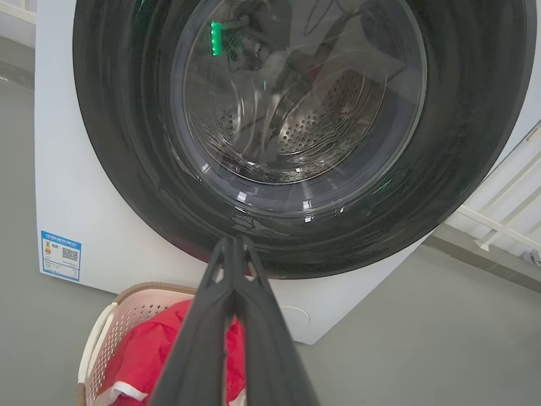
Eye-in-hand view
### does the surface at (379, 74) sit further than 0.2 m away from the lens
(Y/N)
Y

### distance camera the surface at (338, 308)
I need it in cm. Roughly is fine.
53 cm

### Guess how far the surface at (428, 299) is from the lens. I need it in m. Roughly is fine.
0.99 m

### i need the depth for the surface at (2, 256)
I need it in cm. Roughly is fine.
43 cm

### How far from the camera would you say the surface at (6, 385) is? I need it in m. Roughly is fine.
0.32 m

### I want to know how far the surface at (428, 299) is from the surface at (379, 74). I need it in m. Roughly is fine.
0.92 m

